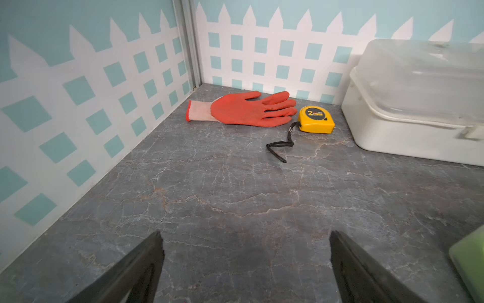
Question: Along the gripper's forward direction, how far do the fingertips have left to the storage box at pixel (x=412, y=106) in metres? Just the number.
Answer: 0.161

Question: Across and up/down, how far is the storage box at pixel (x=412, y=106) from where the TCP is pointing in metres? Just the number. Positive means right and down.
Answer: 0.224, -0.031

